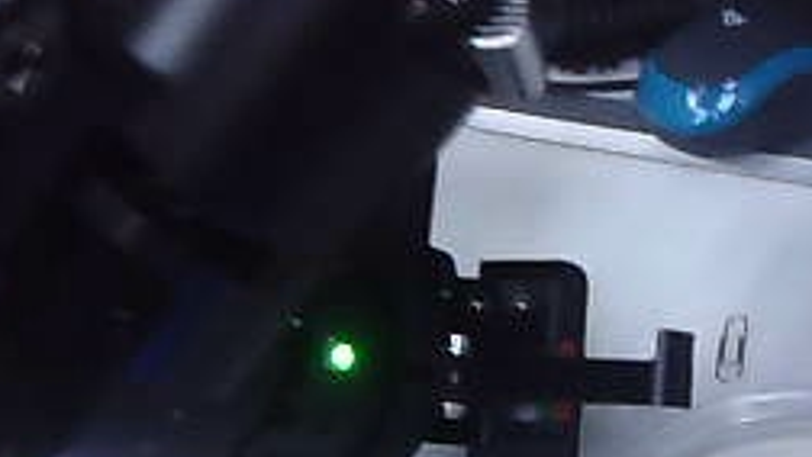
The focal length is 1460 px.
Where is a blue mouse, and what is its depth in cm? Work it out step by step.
Pixel: (752, 78)
Endpoints: (770, 5), (787, 142)
Span in the image = √((787 - 770)² + (142 - 5)²) = 138 px
Actual span ≈ 4.5 cm
Distance from the camera = focal length × actual span / span in the image = 1460 × 4.5 / 138 = 47.6 cm
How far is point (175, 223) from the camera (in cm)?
23.9
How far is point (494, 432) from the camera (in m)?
0.347
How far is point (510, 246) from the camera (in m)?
0.500
